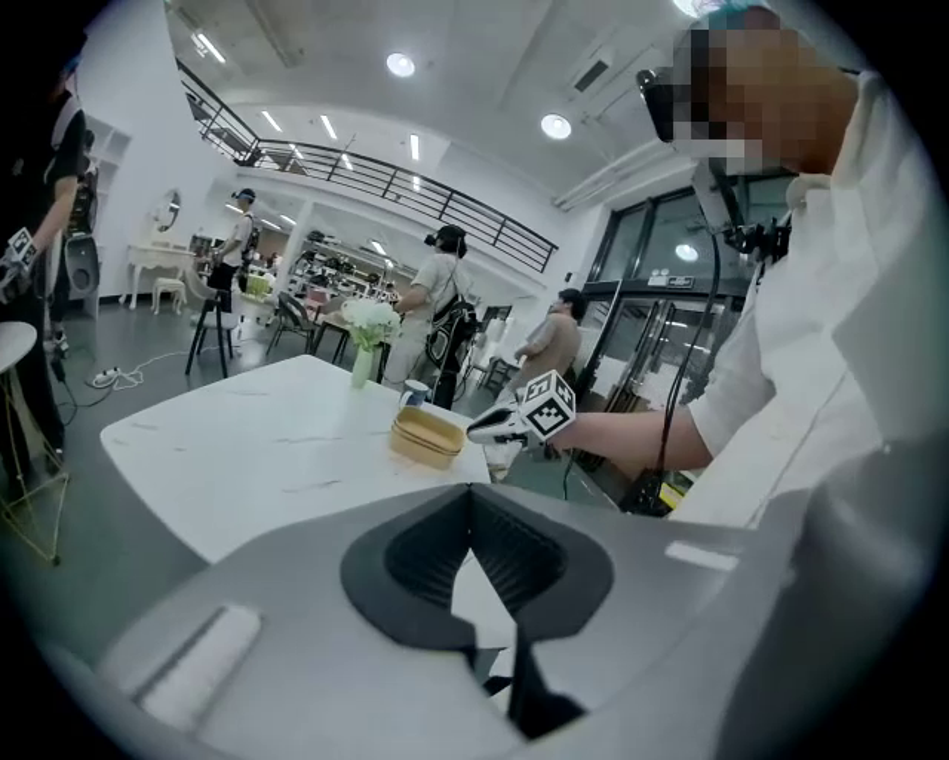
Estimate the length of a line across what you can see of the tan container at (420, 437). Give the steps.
Real size ≈ 15.6 cm
Edge pixels: (393, 423), (457, 452)
Apparent size = √((457 − 393)² + (452 − 423)²) = 70 px
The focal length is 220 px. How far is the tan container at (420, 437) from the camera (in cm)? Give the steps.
Distance from the camera = focal length × real size / apparent size = 220 × 15.6 / 70 = 49.0 cm
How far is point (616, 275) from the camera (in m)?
3.238
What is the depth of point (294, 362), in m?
0.631
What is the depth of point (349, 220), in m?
3.621
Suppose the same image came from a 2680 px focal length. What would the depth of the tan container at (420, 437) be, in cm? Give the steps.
Distance from the camera = focal length × real size / apparent size = 2680 × 15.6 / 70 = 597.3 cm
